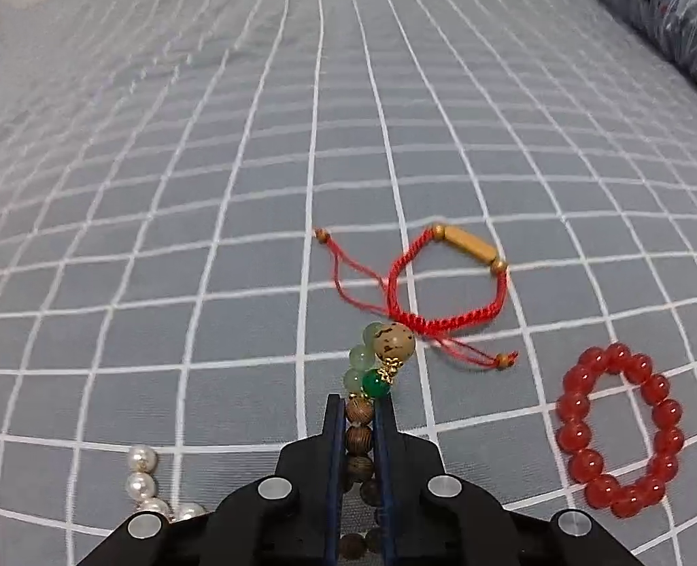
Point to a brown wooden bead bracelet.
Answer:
(358, 464)

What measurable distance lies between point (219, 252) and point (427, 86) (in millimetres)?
248

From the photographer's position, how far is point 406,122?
0.295 m

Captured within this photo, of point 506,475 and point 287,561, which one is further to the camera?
point 506,475

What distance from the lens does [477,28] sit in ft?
1.508

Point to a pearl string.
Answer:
(145,483)

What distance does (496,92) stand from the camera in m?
0.340

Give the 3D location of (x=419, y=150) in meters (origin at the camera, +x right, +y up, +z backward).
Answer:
(0.047, 0.089, -0.269)

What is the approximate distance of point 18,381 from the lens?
0.527 feet

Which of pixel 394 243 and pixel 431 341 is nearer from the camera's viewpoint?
pixel 431 341

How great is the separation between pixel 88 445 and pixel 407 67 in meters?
0.399

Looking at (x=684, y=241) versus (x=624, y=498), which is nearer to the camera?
(x=624, y=498)

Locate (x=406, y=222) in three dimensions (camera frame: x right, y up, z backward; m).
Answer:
(0.031, 0.033, -0.222)

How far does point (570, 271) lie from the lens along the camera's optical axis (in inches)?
7.80

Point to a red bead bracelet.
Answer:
[621,439]

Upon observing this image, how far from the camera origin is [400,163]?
0.258m

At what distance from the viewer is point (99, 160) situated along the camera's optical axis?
28.2 cm

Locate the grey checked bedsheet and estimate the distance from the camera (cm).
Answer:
[223, 203], 23.7 cm

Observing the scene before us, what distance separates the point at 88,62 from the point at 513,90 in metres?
0.554

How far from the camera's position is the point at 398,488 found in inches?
2.92

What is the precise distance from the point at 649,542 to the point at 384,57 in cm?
44.2
